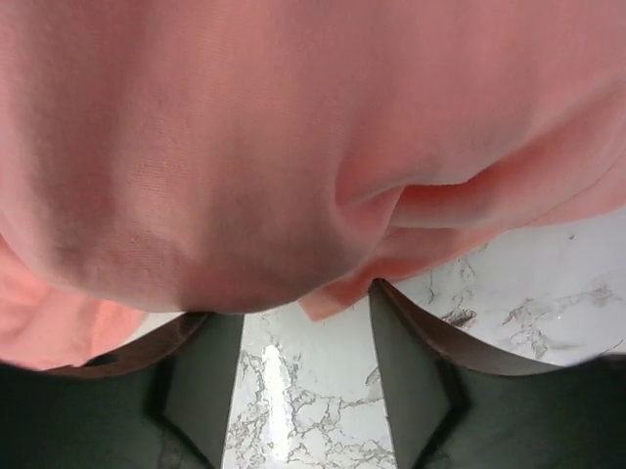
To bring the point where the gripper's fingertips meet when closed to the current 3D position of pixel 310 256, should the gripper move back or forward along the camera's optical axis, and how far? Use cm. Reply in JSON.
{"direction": "back", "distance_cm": 4.5}

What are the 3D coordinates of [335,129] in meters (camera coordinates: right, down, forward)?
(0.006, -0.025, 0.090)

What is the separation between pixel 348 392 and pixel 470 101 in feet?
0.452

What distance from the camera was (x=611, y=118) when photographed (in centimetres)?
9.9

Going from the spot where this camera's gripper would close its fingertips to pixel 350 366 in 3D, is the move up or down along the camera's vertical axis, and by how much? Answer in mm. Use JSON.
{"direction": "down", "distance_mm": 38}

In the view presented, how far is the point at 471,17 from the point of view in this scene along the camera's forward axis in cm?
8.5

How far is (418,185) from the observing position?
0.111m

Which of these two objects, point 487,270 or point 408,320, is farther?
point 487,270

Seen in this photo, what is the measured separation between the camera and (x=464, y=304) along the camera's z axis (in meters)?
0.149

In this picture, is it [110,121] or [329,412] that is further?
[329,412]

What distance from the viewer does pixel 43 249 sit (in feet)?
0.310

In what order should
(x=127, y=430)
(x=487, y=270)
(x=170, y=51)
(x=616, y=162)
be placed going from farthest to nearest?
(x=487, y=270)
(x=616, y=162)
(x=170, y=51)
(x=127, y=430)

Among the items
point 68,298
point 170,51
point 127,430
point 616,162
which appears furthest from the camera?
point 68,298

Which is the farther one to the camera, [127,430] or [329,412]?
[329,412]

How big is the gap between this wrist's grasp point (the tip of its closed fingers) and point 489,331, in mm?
75

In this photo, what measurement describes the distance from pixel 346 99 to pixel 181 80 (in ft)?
0.123

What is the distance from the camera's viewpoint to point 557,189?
0.108 metres

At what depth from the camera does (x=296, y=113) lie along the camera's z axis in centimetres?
8.7

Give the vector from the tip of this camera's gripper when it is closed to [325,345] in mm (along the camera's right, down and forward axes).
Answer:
(8, 28, 19)

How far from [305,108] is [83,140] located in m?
0.051

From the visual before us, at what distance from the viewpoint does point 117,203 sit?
94 millimetres

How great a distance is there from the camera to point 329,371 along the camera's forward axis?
0.174 meters

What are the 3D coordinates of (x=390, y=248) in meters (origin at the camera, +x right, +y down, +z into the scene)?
(0.029, 0.005, 0.141)

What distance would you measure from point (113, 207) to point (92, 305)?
103 mm

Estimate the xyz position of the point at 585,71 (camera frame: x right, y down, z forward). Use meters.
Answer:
(0.066, -0.039, 0.091)

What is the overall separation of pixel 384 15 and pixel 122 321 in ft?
0.549

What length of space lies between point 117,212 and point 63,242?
16 millimetres
